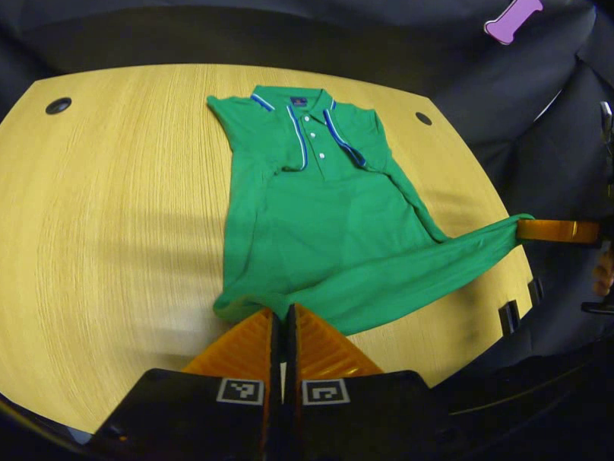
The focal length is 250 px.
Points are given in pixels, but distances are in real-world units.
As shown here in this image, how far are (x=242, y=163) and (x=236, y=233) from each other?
89 millimetres

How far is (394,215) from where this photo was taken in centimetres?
28.2

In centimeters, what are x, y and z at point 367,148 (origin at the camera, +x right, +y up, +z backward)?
(8.5, 12.6, -31.1)

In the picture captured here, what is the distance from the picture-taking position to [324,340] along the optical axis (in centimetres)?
9.5

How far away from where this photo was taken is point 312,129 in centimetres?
29.6

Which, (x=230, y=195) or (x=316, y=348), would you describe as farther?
(x=230, y=195)

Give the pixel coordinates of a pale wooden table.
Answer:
(93, 230)

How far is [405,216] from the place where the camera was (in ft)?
0.94

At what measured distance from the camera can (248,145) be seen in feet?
0.83

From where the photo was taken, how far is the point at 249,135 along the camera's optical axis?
0.26 metres

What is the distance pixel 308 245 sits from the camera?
22.7 cm

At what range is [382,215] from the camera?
0.904 feet

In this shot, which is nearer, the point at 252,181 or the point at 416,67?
the point at 252,181

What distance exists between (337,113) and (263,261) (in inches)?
10.65

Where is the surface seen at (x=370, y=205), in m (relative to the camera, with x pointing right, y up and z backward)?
(0.074, 0.033, -0.274)

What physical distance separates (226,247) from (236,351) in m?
0.14

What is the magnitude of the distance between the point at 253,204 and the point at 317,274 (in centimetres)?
9.6

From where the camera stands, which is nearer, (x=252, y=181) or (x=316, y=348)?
(x=316, y=348)
